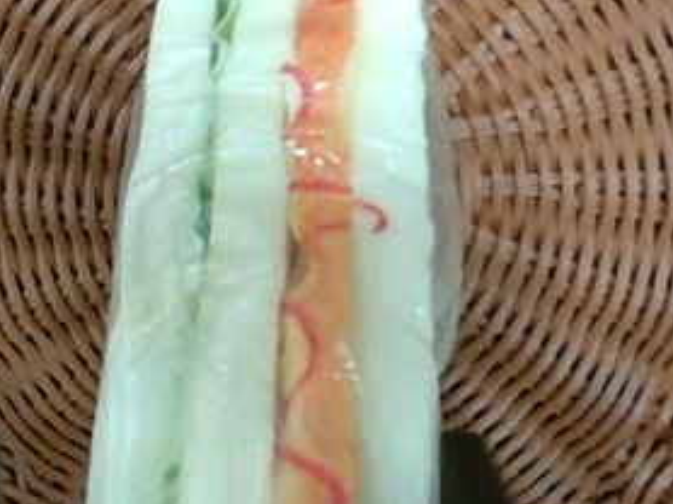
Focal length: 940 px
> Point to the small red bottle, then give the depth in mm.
I can't answer that: there isn't a small red bottle in the photo.
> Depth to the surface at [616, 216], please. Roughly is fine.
225 millimeters
